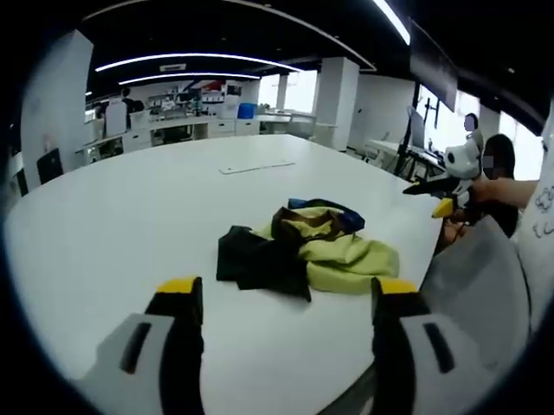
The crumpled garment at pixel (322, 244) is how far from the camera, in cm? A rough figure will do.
28 cm

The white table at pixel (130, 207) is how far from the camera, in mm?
332 mm

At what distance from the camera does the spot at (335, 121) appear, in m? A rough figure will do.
4.10 m

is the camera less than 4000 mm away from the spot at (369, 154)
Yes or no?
Yes

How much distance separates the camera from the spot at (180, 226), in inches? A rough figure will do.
12 in

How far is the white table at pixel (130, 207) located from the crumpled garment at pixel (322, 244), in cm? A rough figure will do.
45 cm

